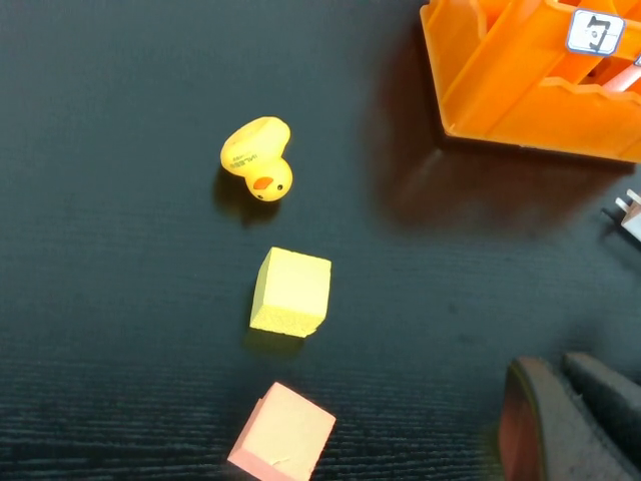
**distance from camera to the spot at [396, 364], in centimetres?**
I'd estimate 37.4 cm.

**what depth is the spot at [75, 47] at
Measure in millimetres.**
Its depth is about 415 mm.

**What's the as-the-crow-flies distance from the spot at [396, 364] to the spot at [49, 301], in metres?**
0.203 m or so.

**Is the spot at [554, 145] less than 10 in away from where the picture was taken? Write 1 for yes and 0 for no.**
0

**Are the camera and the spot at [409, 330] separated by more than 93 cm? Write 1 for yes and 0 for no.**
0

